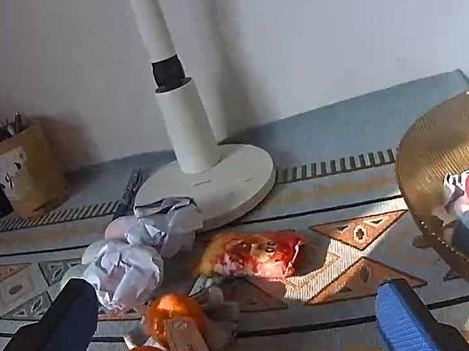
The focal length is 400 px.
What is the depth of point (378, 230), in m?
0.313
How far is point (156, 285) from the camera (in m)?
0.294
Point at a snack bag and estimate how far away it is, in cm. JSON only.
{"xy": [267, 253], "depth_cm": 29.8}
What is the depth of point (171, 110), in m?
0.421
